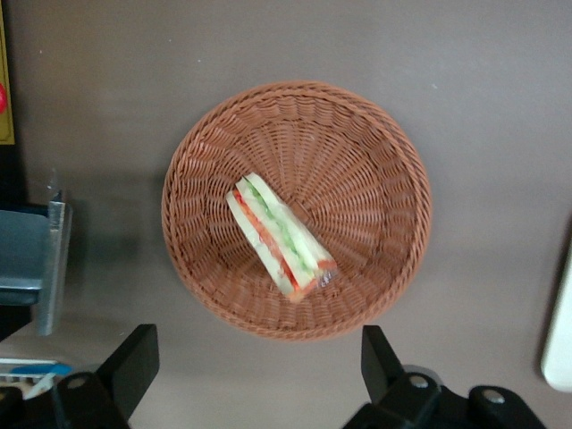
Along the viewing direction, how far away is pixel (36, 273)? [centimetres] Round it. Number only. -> 39
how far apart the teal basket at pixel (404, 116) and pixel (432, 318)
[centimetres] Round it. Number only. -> no teal basket visible
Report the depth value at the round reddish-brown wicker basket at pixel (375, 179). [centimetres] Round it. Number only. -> 41
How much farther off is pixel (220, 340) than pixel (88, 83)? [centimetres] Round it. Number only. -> 8
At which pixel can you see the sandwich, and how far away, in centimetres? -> (280, 236), 34 centimetres
